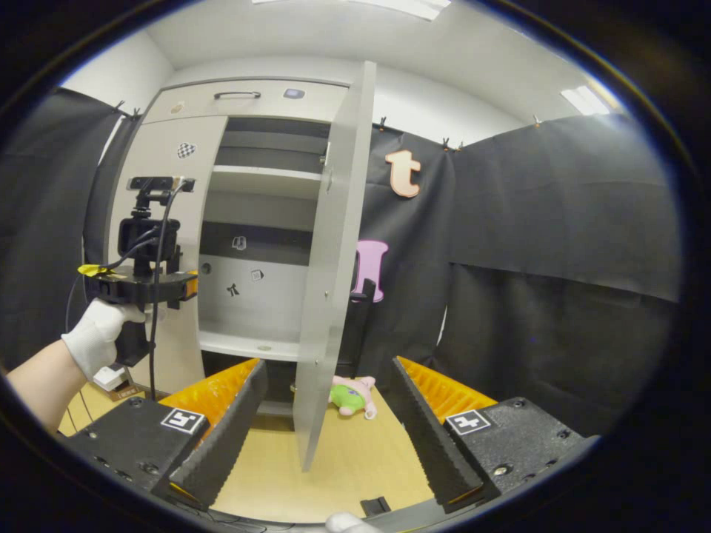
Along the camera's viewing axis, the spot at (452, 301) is 46.7 cm out.
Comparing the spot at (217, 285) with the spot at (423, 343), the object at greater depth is the spot at (423, 343).
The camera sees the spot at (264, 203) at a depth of 27.2 cm.
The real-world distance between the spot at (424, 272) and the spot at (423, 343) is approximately 17.2 cm.
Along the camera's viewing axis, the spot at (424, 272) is 45.5 cm out.
